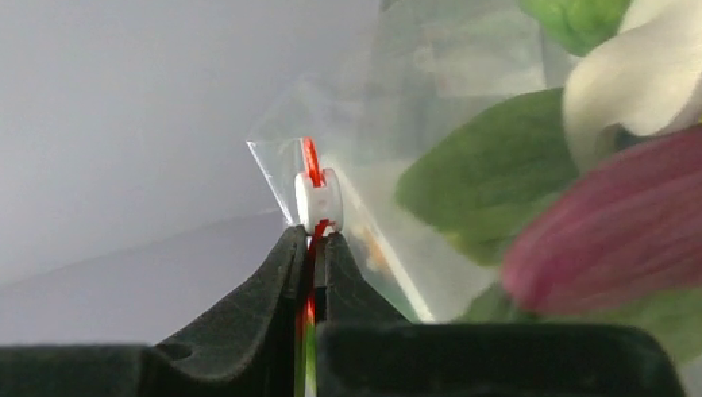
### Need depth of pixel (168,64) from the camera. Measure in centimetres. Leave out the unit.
65.6

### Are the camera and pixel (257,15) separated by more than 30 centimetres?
yes

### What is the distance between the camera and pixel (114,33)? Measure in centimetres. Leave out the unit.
59.7

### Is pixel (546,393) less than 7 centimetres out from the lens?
yes

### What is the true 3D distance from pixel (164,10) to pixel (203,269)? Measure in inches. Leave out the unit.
16.9

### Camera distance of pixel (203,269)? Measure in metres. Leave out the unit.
0.901

